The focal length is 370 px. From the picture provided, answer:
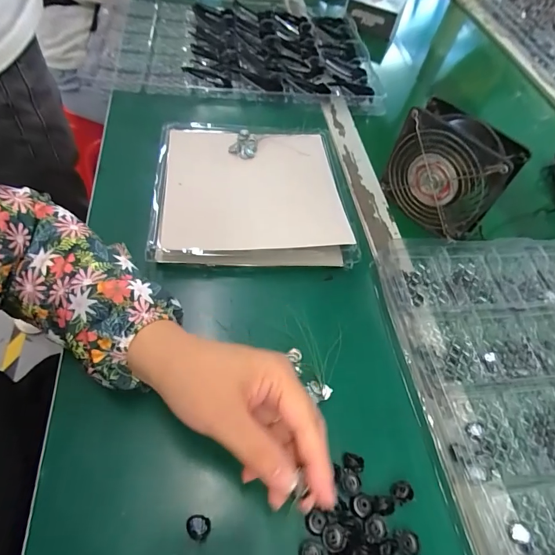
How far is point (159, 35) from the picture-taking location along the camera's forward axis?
643 mm

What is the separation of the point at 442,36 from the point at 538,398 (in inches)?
42.35

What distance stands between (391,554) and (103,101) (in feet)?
3.464

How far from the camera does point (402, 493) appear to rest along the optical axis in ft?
0.903

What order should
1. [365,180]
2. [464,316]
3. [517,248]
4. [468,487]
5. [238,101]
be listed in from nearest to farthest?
[468,487]
[464,316]
[517,248]
[365,180]
[238,101]

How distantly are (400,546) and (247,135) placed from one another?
427mm

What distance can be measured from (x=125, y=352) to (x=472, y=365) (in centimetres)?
28.7

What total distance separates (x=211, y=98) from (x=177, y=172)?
0.177m

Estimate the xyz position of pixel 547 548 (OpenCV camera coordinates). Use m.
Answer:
(0.185, 0.186, 0.259)

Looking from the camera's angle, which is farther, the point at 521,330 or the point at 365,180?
the point at 365,180

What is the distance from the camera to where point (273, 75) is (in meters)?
0.580

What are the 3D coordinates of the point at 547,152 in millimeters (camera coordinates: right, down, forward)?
(427, -199, 603)

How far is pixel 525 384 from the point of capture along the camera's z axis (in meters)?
0.325

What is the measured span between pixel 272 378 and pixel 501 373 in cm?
23.5

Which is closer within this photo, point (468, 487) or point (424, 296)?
point (468, 487)

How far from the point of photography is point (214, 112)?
545 mm

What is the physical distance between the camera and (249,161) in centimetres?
44.1

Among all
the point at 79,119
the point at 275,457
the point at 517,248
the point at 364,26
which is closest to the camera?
the point at 275,457

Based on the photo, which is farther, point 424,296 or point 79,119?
point 79,119

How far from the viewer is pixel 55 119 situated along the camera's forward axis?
20.03 inches

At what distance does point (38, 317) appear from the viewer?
270 millimetres

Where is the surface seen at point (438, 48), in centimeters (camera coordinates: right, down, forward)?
(46.0, -65.8, 108.5)

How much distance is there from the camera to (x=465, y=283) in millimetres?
387
